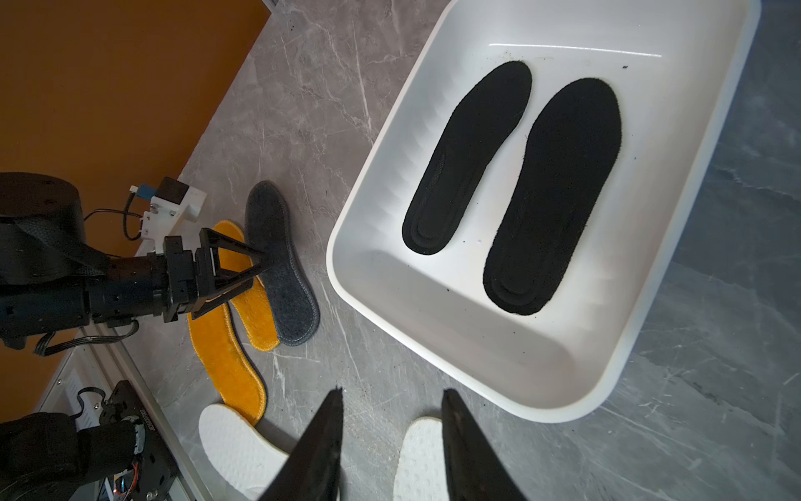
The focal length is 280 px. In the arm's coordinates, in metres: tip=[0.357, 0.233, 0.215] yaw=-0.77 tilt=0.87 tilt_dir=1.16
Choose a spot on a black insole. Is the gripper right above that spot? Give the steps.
Black insole: at (488, 113)
Spot straight below the gripper: (459, 376)
Error right in the image ≈ 0.041 m
Error up in the image ≈ 0.255 m
Image right, in the arm's axes = (cos(yaw), sin(yaw)) = (cos(-0.77), sin(-0.77)) = (0.718, -0.696)
Image up, in the arm's axes = (-sin(yaw), cos(yaw)) = (0.696, 0.718)
Move = error right * image right + error up * image up = 0.041 * (0.718, -0.696) + 0.255 * (0.696, 0.718) = (0.207, 0.155) m
Target = tip + move = (0.357, 0.233) + (0.207, 0.155) = (0.564, 0.388) m
Distance to move = sqrt(0.207^2 + 0.155^2) = 0.259 m
Lined up (within 0.02 m)? 0.259 >= 0.02, so no
